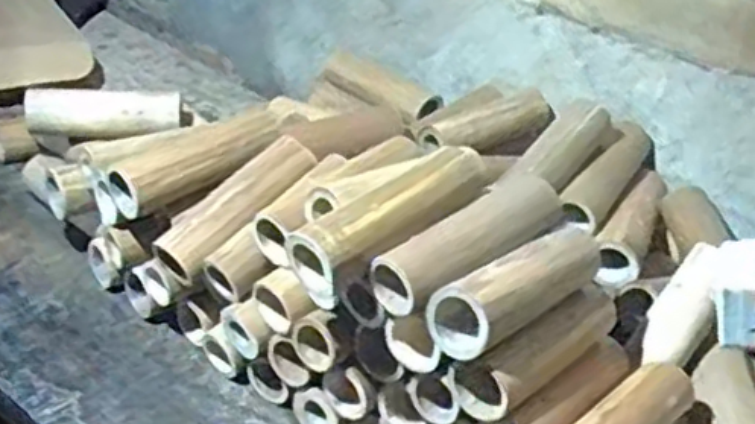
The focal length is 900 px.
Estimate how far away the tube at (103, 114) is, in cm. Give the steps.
Edges: (23, 113), (181, 116)
True size ~ 19.3 cm
Size in pixels = sqrt((181 - 23)**2 + (116 - 113)**2) = 158 px
Distance = focal length * true size / size in pixels = 900 * 19.3 / 158 = 109.9 cm
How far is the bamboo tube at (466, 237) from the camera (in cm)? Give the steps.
Edges: (376, 298), (554, 190)
True size ~ 17.0 cm
Size in pixels = sqrt((554 - 376)**2 + (298 - 190)**2) = 208 px
Distance = focal length * true size / size in pixels = 900 * 17.0 / 208 = 73.6 cm
